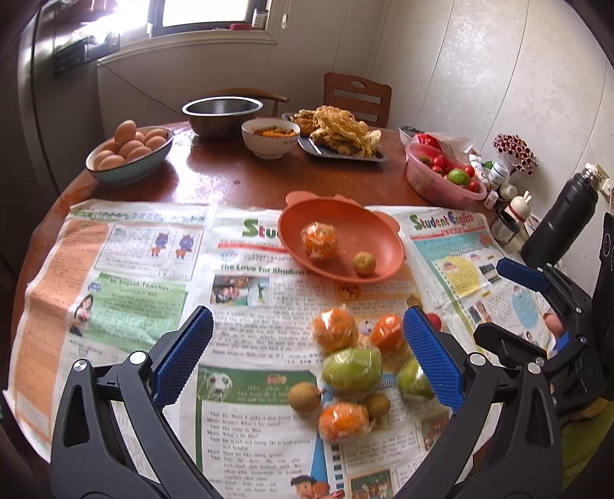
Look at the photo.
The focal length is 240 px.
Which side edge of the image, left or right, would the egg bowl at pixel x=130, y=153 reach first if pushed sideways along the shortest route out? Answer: Left.
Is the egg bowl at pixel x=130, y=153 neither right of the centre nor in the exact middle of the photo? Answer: Yes.
